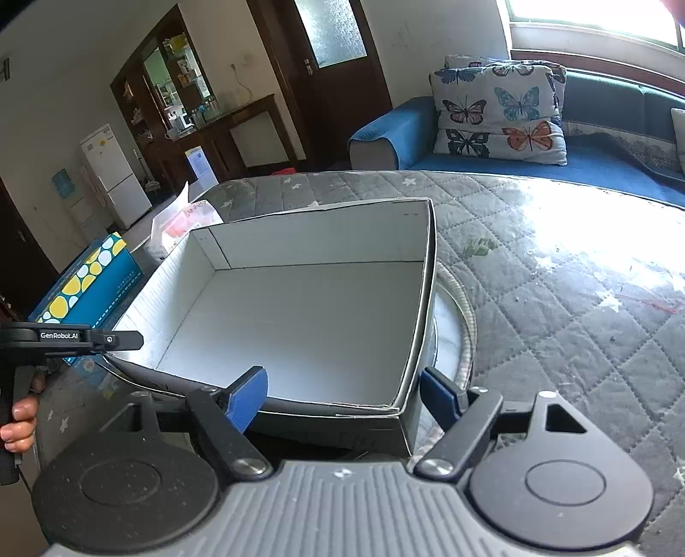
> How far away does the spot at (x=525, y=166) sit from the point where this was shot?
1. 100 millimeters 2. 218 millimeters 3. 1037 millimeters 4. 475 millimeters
3
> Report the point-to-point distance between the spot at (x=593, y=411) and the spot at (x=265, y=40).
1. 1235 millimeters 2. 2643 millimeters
2
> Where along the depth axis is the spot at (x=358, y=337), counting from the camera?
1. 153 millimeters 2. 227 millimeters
2
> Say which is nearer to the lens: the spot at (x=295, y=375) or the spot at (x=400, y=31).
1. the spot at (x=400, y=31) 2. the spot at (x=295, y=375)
2
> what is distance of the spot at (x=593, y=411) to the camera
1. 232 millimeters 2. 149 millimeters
2
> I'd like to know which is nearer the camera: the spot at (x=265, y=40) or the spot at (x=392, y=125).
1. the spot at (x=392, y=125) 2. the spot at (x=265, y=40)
1
